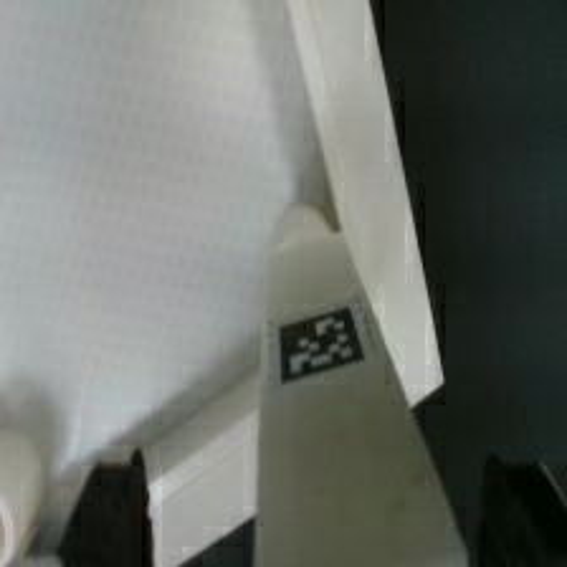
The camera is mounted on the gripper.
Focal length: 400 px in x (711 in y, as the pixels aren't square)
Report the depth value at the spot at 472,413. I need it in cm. That's 20.9 centimeters.
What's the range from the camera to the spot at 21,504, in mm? Looks like 191 millimeters.
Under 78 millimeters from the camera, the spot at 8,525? Nope
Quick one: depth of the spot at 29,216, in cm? Maybe 18.2 centimeters.
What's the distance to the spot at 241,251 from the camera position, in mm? The spot at 241,251 sits about 187 millimeters away.
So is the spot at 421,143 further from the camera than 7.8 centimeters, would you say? Yep
